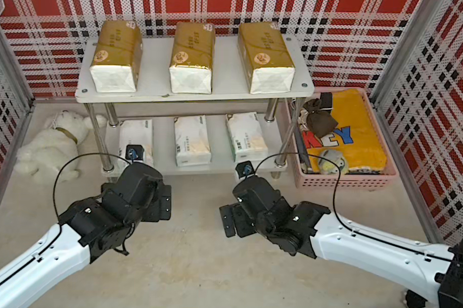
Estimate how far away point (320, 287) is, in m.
0.86
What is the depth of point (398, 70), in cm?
114.1
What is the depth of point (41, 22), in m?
1.06
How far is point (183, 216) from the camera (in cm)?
97.1
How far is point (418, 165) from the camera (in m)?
1.08
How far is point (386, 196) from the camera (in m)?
1.01
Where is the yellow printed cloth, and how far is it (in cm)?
(356, 135), 103.4 cm
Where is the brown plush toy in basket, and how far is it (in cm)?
(320, 122), 104.4 cm
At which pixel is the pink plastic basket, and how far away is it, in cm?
(337, 142), 102.3 cm
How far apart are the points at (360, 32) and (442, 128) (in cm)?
35.0
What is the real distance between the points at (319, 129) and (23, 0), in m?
0.89
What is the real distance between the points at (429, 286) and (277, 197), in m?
0.26
